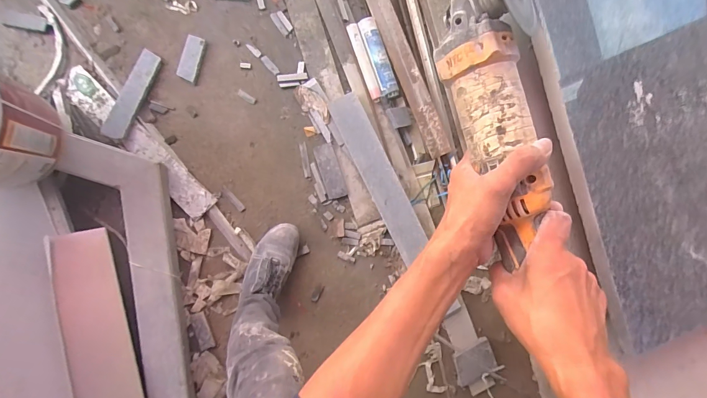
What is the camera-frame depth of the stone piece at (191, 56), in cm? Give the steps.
Edges: (197, 36), (185, 80)
Real size across the view ≈ 13.5 cm
Size in the image = sqrt((197 - 185)^2 + (80 - 36)^2) = 46 px
Focal length ≈ 350 px
Depth = focal length * real size / size in the image = 350 * 13.5 / 46 = 102.7 cm
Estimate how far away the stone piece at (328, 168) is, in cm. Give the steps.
Edges: (321, 144), (339, 198)
Real size across the view ≈ 17.8 cm
Size in the image = sqrt((339 - 321)^2 + (198 - 144)^2) = 57 px
Depth = focal length * real size / size in the image = 350 * 17.8 / 57 = 109.3 cm
